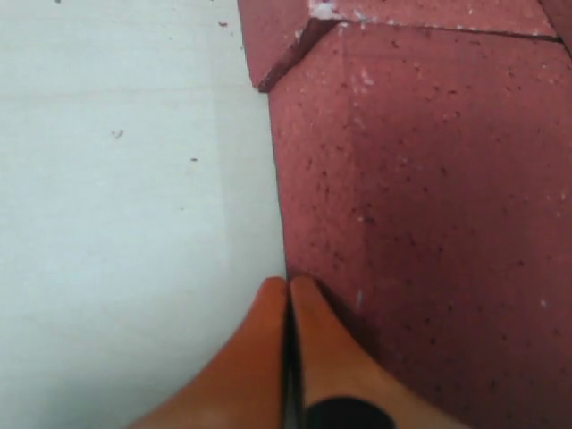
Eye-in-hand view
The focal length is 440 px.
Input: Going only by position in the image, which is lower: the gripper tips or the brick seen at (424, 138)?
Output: The gripper tips
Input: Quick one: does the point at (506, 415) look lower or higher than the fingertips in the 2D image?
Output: Lower
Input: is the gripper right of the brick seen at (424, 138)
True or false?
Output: False
